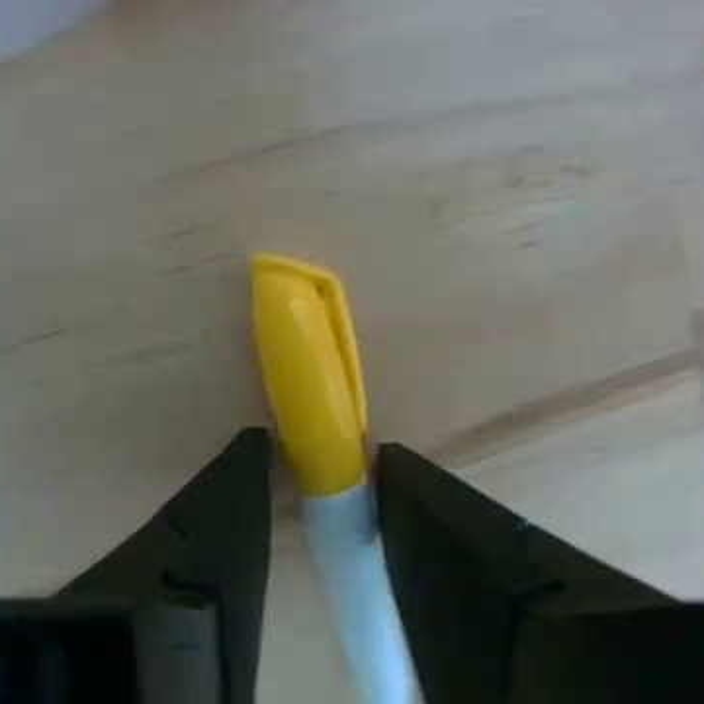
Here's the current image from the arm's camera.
Calculate the end-effector-frame translation, excluding approach, that aligns the gripper with the white barrel at [354, 568]. No need to be exact. Don't use digits. Answer: right by zero centimetres and down by one centimetre
In the gripper frame, how far must I translate up or down so I'm aligned with the yellow-capped white marker at [308, 372]? No need to be exact. Don't use digits. Answer: up by two centimetres
